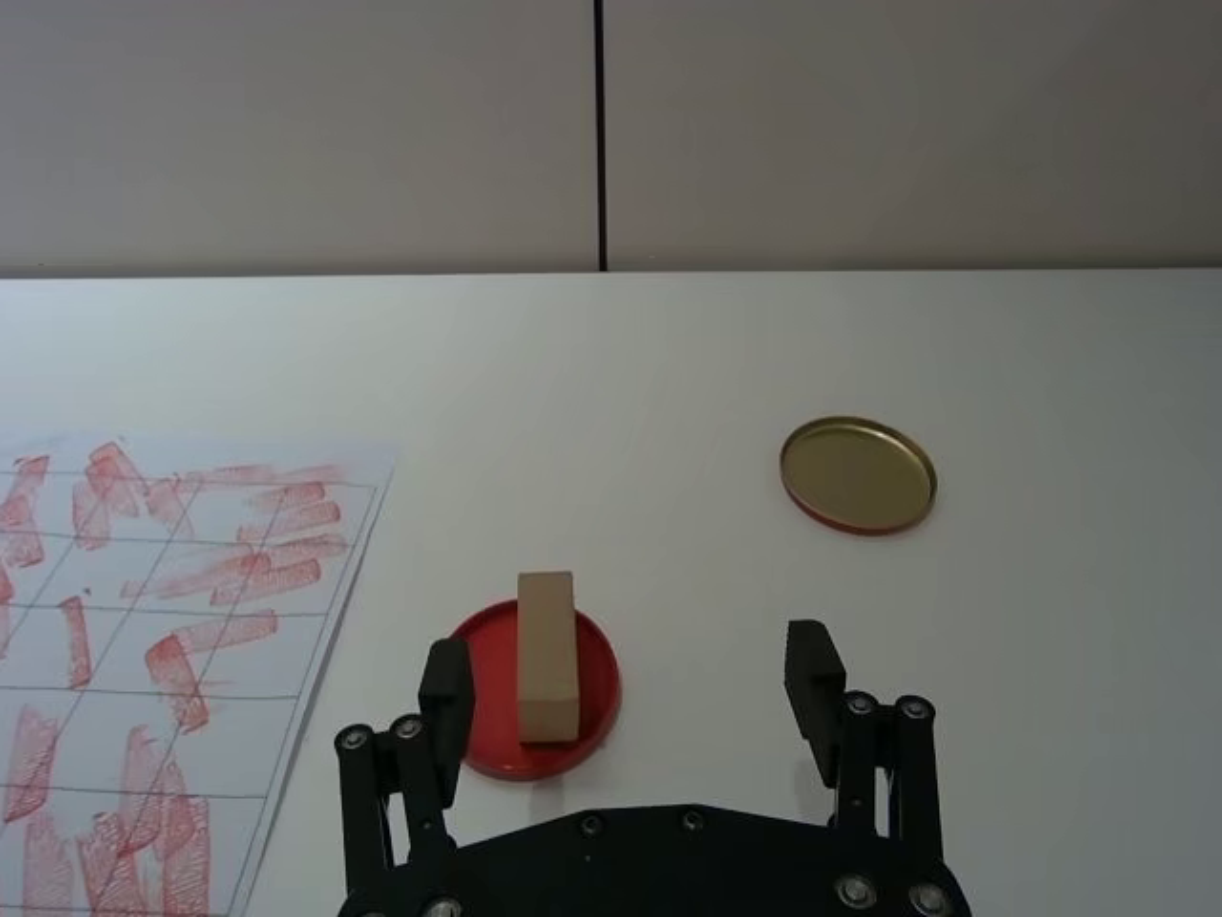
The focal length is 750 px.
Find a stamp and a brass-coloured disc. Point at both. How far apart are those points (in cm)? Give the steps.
Stamp: at (548, 658), depth ≈ 22.3 cm
Brass-coloured disc: at (858, 476), depth ≈ 32.8 cm
Difference in the image plane ≈ 13.6 cm
Depth difference = 32.8 - 22.3 = 10.5 cm
Total distance = √(difference in the image plane² + depth difference²) = √(13.6² + 10.5²) = 17.2 cm
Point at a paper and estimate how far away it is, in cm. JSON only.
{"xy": [170, 629], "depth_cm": 27.5}
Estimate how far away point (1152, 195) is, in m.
0.420
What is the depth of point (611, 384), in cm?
36.8
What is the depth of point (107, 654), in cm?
26.8
